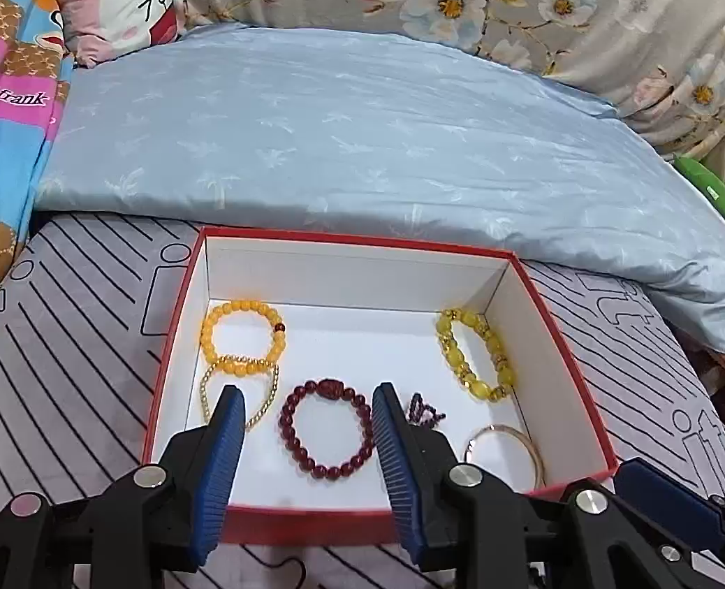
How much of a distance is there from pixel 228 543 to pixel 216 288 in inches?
7.04

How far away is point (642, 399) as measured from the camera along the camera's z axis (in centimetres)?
30.9

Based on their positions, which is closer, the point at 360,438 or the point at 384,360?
the point at 360,438

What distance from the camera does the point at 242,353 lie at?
0.900 feet

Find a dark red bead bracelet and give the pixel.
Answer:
(326, 430)

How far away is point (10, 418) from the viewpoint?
190mm

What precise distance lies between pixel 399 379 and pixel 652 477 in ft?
0.596

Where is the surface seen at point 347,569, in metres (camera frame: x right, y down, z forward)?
(-0.003, 0.140, 0.187)

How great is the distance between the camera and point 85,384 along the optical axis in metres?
0.226

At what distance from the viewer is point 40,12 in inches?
18.46

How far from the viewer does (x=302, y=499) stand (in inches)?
8.31

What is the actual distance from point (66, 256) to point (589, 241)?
1.706 feet

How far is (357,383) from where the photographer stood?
27.7 cm

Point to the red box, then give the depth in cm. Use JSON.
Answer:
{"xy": [379, 517], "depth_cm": 15.6}

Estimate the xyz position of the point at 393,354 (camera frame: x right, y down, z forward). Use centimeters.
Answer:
(2.2, 4.2, 30.2)

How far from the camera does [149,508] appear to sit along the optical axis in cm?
6.5

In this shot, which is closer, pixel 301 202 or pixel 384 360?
pixel 384 360

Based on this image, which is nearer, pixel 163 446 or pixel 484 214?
pixel 163 446

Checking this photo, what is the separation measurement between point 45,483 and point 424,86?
2.724 feet

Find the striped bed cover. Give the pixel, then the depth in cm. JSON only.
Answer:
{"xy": [82, 332], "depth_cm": 25.4}
